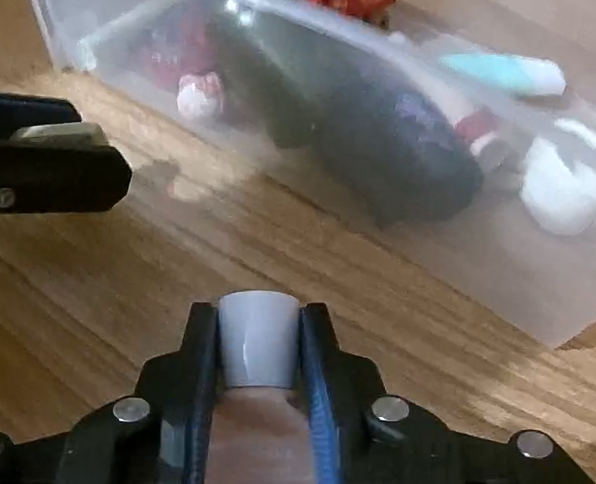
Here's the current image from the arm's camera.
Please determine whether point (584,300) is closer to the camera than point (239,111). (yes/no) Yes
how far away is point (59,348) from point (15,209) 52 millimeters
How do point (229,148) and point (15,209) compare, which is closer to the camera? Point (15,209)
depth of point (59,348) 131 millimeters
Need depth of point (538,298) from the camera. 129 millimeters
